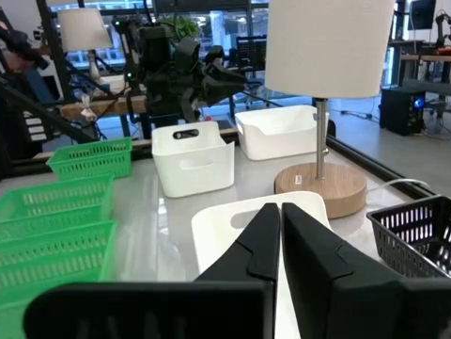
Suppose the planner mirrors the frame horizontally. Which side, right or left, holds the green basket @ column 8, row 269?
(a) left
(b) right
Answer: b
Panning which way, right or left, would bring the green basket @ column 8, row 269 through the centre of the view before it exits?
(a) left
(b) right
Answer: a
